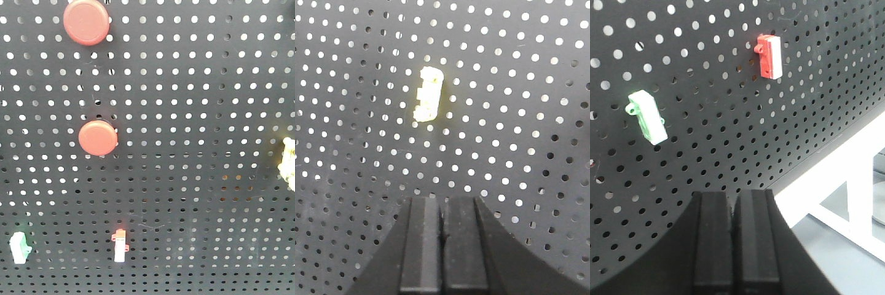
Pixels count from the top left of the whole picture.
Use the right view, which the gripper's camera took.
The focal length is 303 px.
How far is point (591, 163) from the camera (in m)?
0.224
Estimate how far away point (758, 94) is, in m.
0.302
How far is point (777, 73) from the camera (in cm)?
28.2
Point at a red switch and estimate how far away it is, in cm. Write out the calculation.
Pixel: (768, 56)
Opposite edges: (766, 35), (769, 78)
Size in pixels = sqrt((769 - 766)^2 + (78 - 35)^2) = 43 px
Actual size: about 3.9 cm
Depth = focal length * actual size / size in pixels = 303 * 3.9 / 43 = 27.5 cm
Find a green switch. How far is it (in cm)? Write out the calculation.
Pixel: (646, 117)
Opposite edges: (633, 92), (659, 143)
Size in pixels = sqrt((659 - 633)^2 + (143 - 92)^2) = 57 px
Actual size: about 4.2 cm
Depth = focal length * actual size / size in pixels = 303 * 4.2 / 57 = 22.3 cm
